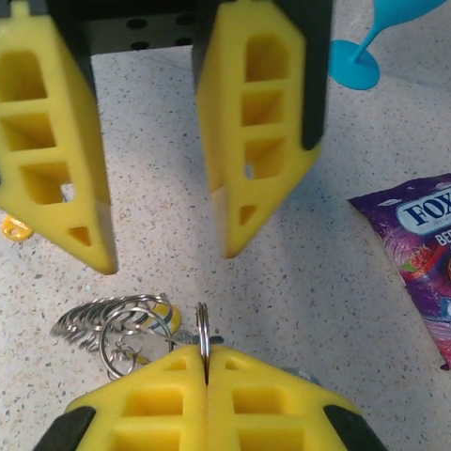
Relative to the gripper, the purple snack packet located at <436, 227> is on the right.
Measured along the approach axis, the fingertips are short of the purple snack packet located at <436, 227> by 9.0 in.
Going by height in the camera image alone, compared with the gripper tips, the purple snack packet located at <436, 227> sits higher.
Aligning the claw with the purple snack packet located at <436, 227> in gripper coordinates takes 8.2 in right and 2.8 in down.
